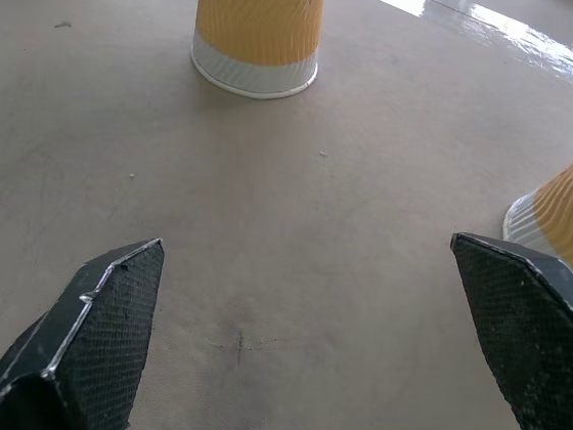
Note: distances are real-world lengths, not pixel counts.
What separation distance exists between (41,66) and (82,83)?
0.03m

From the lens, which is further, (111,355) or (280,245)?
(280,245)

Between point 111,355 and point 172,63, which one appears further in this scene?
point 172,63

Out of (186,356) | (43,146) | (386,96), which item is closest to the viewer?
(186,356)

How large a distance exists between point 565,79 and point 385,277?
0.692ft

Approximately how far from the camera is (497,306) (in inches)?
3.29

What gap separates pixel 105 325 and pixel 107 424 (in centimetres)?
1.7

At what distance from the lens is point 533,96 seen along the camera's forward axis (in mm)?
248

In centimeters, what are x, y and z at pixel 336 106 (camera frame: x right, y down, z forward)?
(2.6, -5.8, 21.5)

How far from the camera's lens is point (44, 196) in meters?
0.16

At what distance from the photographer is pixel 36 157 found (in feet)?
0.55

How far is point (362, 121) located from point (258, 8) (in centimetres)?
7.7

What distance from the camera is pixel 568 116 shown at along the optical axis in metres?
0.24

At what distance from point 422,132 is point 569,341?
0.541 feet

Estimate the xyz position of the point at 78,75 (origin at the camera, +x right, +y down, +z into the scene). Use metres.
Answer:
(-0.107, -0.072, 0.200)

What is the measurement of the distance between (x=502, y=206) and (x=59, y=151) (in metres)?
0.20

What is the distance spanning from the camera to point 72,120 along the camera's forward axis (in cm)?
18.2

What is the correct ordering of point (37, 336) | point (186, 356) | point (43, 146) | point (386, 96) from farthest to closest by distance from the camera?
point (386, 96)
point (43, 146)
point (186, 356)
point (37, 336)

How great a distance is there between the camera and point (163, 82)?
0.678ft

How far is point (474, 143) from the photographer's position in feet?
0.70

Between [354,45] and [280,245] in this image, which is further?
[354,45]

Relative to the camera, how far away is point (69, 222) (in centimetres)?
15.2

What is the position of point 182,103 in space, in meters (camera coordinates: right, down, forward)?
(-0.052, -0.056, 0.200)
